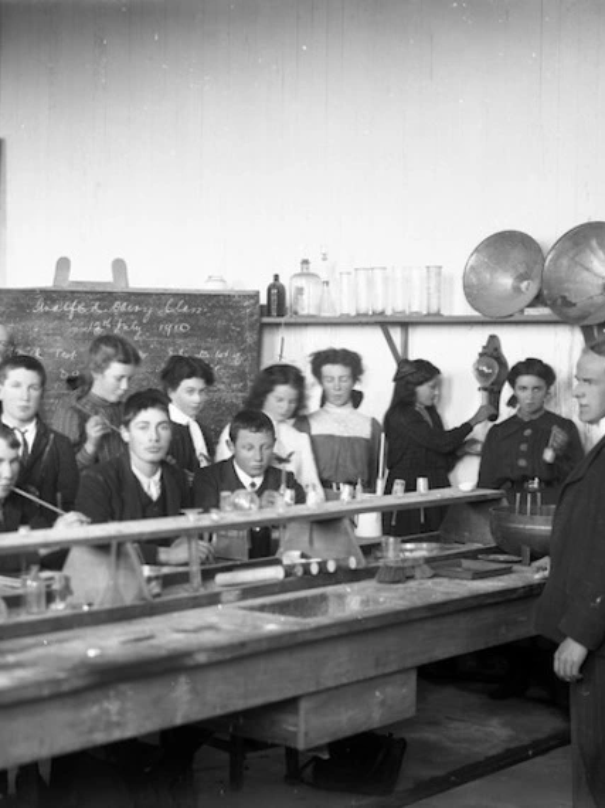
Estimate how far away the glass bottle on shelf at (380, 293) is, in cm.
776.2
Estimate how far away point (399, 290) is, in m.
7.727
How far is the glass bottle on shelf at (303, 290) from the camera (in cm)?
809.4
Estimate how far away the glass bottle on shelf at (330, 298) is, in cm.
800.0
